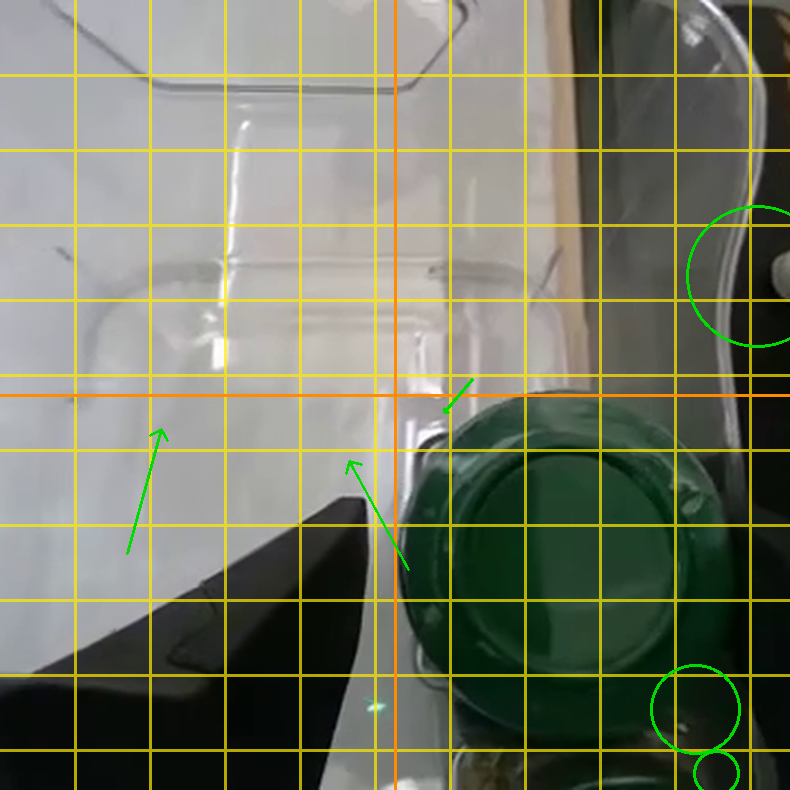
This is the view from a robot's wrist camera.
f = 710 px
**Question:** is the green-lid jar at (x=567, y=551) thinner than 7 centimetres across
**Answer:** yes

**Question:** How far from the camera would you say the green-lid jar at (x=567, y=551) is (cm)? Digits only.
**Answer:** 9.1

